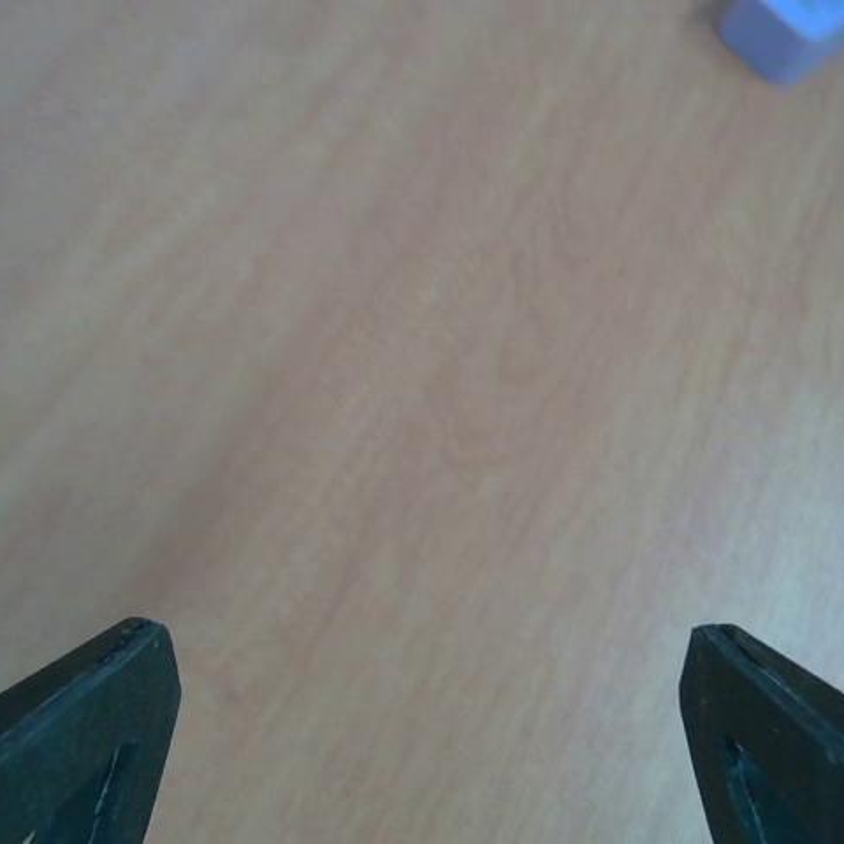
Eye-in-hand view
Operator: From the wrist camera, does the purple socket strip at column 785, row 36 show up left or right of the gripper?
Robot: Right
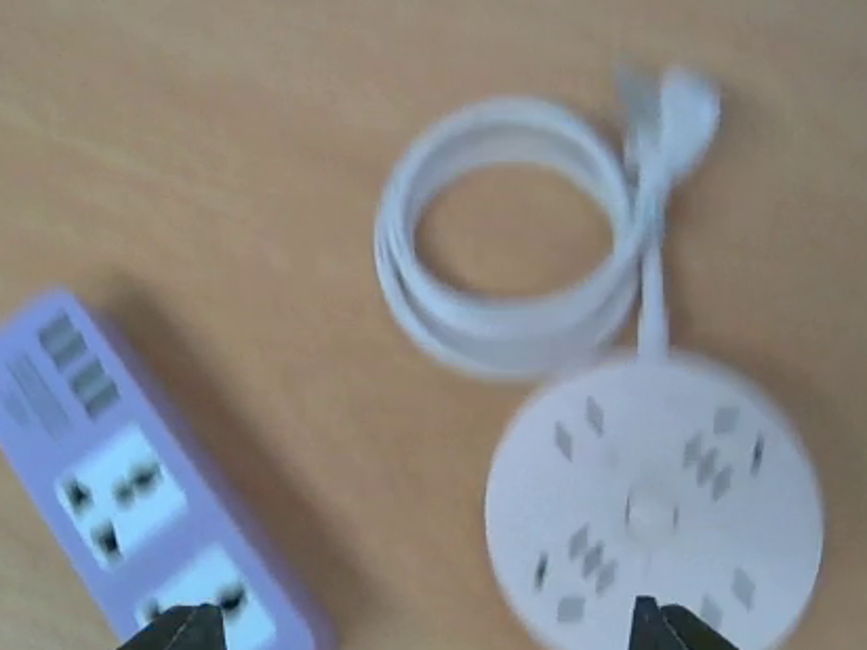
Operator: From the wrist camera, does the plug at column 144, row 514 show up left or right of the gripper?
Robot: Left
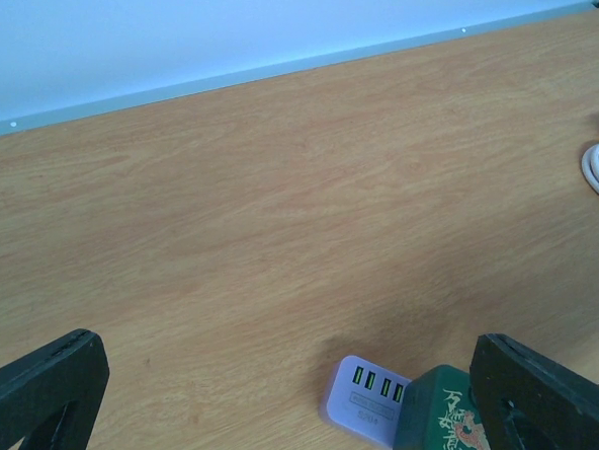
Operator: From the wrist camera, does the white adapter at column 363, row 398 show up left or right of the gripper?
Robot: Right
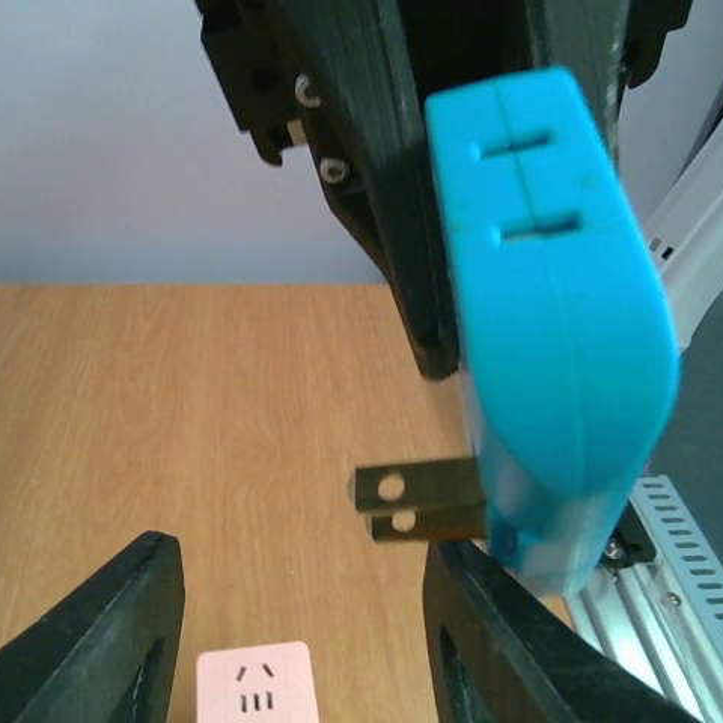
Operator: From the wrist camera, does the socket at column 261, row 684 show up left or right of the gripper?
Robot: Left
